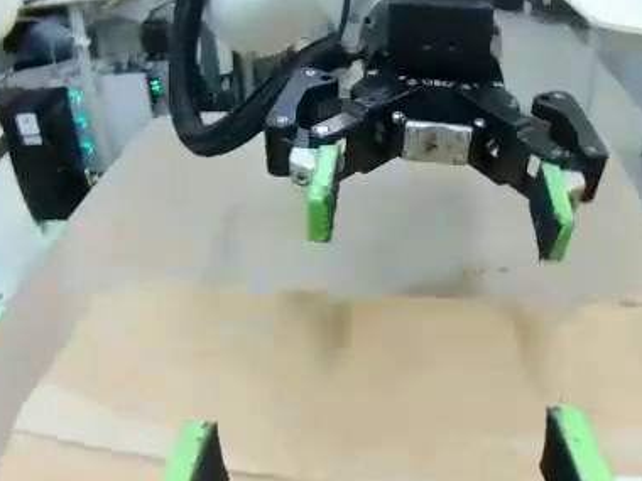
depth check: pixel [480, 245] vs pixel [313, 341], which is farther
Reply in plain English.
Answer:
Comparing how far pixel [480, 245] and pixel [313, 341] are from the camera, the farther is pixel [480, 245].
Find the difference in distance from the camera, pixel [446, 272] versus pixel [161, 400]. Roughly is fine. Reply in plain English.
Answer:
Taking pixel [161, 400] as the reference, pixel [446, 272] is farther away by 24 centimeters.
How far back from the lens is pixel [359, 49]? Roughly is fine. Reply in plain English.
Answer:
The distance from the camera to pixel [359, 49] comes out to 36 centimeters.
Depth of pixel [326, 463] from the viewer? Roughly is fine. Reply in plain English.
Answer:
The depth of pixel [326, 463] is 23 centimeters.
Check whether the distance from the camera to pixel [31, 387] exceeds 52 centimeters.
Answer:
no
How far are pixel [313, 341] and pixel [326, 463] from each other? Roughly is fine. Reply in plain English.
Answer:
Pixel [326, 463] lies at a distance from pixel [313, 341] of about 7 centimeters.
